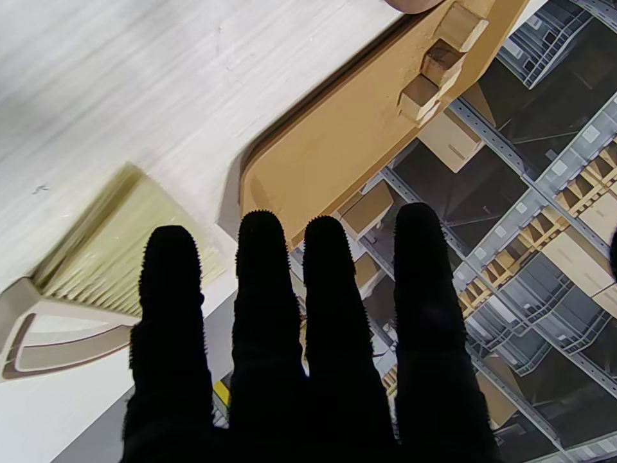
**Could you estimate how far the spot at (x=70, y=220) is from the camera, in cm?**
It's about 15.1 centimeters away.

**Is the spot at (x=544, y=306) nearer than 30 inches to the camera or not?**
yes

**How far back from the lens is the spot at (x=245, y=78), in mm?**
Estimated at 173 millimeters.

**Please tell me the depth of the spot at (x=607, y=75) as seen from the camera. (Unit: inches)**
Close to 22.0 inches.

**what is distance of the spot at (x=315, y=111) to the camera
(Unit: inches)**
Roughly 9.0 inches.

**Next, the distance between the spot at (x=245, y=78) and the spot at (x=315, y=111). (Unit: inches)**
Around 2.6 inches, point to point.

